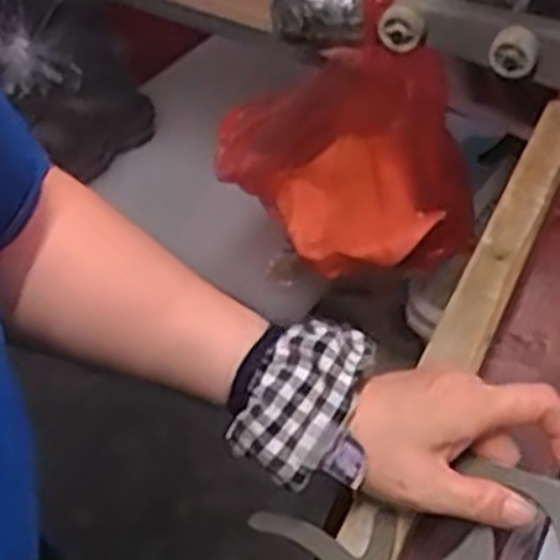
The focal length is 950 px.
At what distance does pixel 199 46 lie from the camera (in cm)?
164.0

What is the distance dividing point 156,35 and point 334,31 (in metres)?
0.845

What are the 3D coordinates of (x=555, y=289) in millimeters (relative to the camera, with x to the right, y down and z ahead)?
(177, 6, 598)

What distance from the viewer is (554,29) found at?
0.820 m

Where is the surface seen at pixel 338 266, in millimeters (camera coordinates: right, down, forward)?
(70, -16, 1136)

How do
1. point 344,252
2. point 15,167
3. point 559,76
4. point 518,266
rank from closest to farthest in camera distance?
point 15,167 < point 518,266 < point 559,76 < point 344,252

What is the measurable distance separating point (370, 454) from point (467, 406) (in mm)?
52

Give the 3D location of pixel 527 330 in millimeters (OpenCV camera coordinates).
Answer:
(152, 31, 574)

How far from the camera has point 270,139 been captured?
1126 millimetres

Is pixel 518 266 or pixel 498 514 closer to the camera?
pixel 498 514

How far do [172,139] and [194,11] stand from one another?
1.764ft

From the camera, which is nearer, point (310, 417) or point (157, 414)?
point (310, 417)

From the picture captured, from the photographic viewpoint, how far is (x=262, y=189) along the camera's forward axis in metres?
1.149

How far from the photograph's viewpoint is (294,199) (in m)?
1.133

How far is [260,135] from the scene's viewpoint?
3.695 feet

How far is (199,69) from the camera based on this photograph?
1653 mm

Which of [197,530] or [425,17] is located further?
[197,530]

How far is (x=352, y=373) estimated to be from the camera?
1.485ft

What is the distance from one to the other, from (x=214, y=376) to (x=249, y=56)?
3.909 ft

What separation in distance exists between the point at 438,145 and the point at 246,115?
22.4 cm

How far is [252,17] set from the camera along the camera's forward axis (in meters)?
1.137

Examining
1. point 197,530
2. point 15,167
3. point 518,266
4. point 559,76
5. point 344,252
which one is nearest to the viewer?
point 15,167

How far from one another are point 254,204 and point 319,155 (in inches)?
22.47
